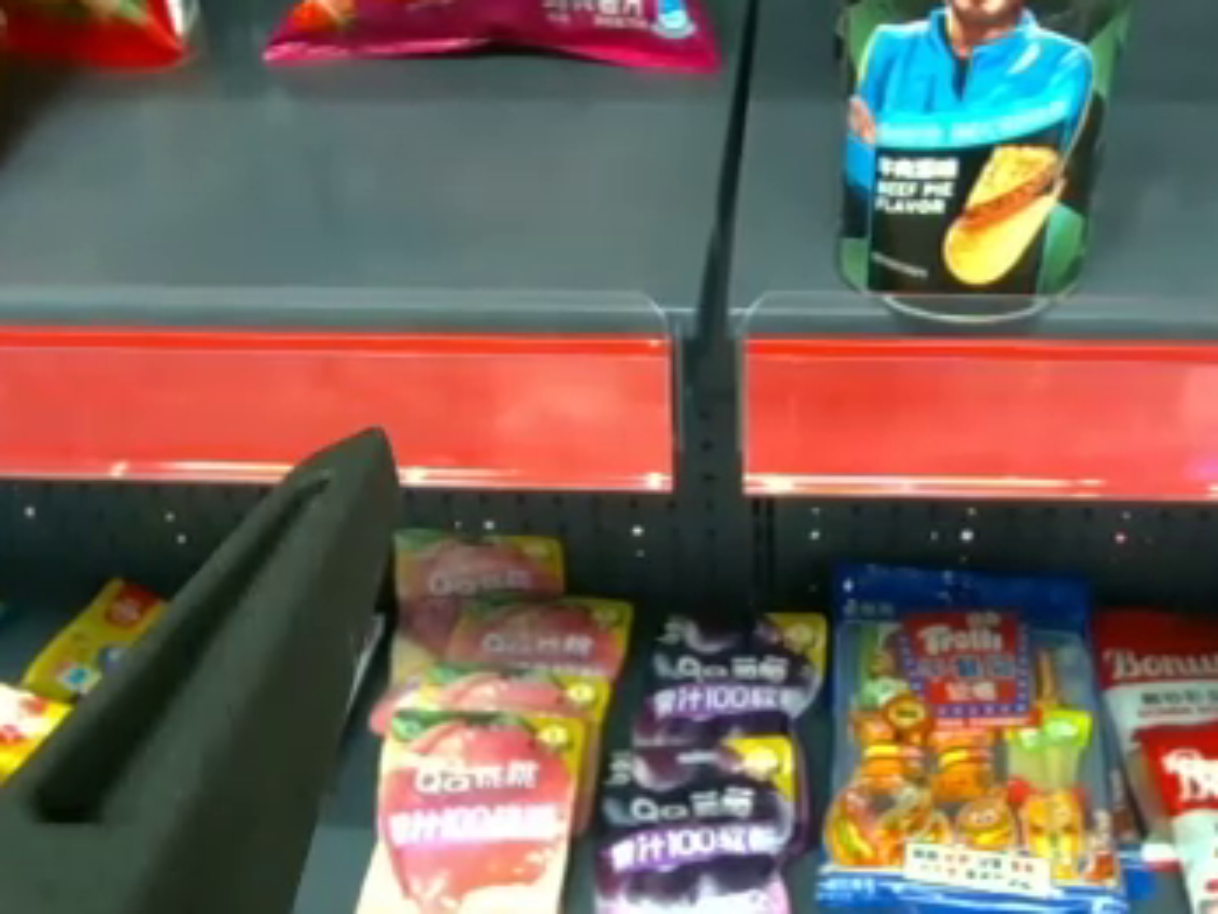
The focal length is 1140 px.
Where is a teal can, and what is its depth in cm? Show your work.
Location: (992, 89)
Edges: (847, 95), (1102, 99)
Size in pixels = √((1102 − 847)² + (99 − 95)²) = 255 px
Actual size ≈ 5.8 cm
Depth = focal length × actual size / size in pixels = 1140 × 5.8 / 255 = 25.9 cm
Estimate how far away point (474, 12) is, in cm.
39.6
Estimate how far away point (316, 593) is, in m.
0.100
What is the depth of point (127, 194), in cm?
34.3
